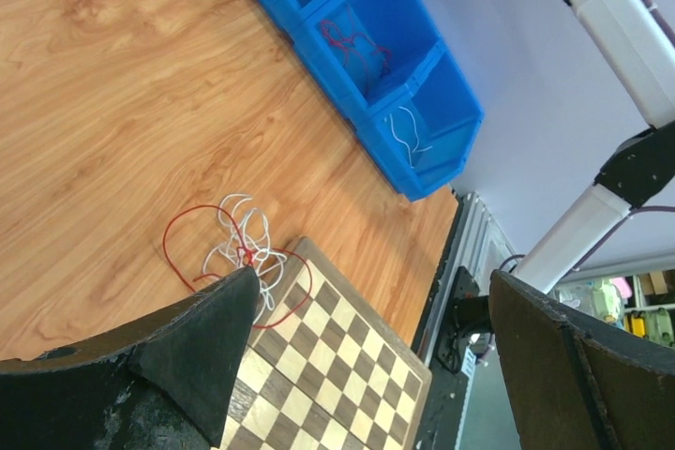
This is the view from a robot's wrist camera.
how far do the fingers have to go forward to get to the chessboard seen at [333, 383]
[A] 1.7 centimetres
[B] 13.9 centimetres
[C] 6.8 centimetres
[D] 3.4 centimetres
C
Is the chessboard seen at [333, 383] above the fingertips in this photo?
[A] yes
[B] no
B
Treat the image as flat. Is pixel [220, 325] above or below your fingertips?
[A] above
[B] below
B
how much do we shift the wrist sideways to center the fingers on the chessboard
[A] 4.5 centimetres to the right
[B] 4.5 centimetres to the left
B
